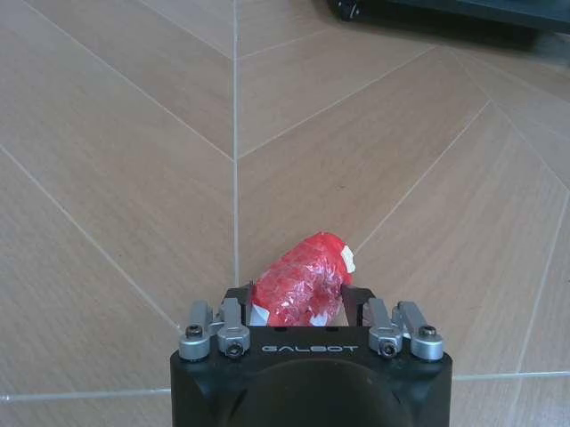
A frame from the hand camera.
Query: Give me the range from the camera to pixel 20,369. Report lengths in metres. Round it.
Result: Roughly 0.19 m from the viewpoint.
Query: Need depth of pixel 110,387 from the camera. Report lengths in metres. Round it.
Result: Pixel 110,387 sits about 0.19 m away.
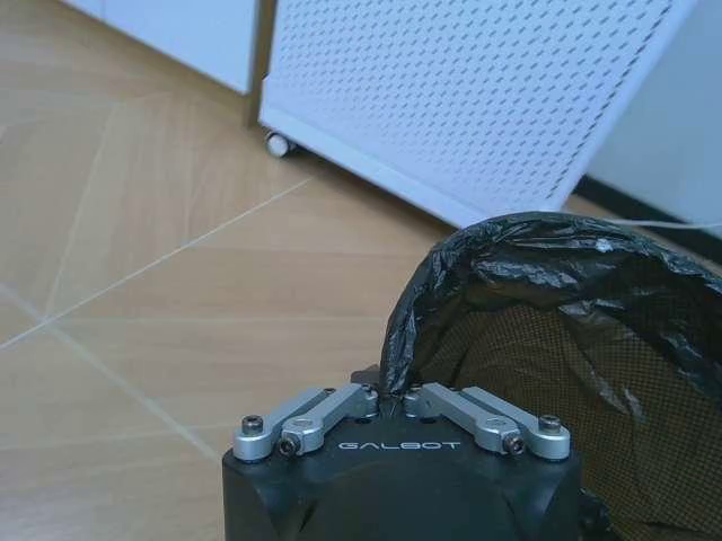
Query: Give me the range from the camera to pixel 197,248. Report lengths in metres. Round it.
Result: Roughly 0.63 m from the viewpoint.
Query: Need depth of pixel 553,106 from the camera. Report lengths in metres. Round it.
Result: Pixel 553,106 sits about 0.59 m away.
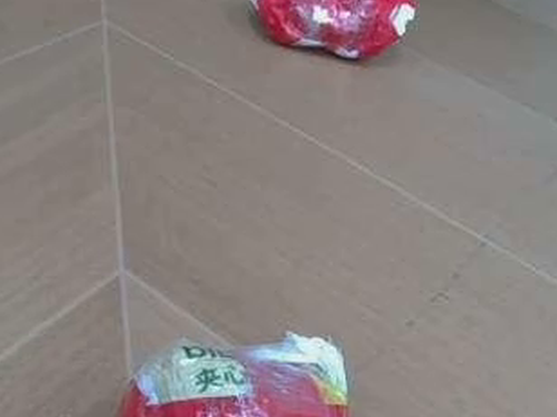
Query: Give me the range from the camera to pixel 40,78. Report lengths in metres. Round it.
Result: Roughly 0.35 m from the viewpoint.
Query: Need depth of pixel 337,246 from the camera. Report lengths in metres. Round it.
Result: Pixel 337,246 sits about 0.31 m away.
